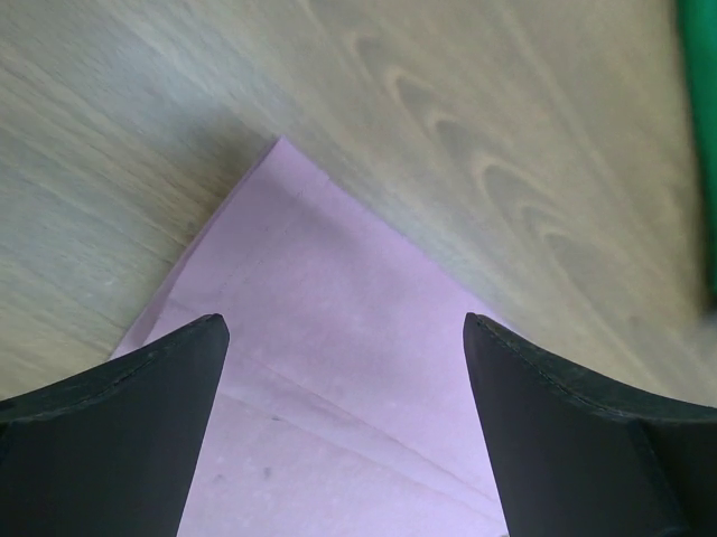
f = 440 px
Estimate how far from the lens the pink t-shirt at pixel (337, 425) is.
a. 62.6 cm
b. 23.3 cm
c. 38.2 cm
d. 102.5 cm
b
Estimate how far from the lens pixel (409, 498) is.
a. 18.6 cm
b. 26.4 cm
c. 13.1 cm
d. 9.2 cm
b
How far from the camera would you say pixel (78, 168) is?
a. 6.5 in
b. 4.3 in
a
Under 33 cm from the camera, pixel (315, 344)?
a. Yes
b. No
a
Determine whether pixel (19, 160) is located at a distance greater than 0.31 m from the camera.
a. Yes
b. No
b
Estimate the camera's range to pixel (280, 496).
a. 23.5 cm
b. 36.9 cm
a
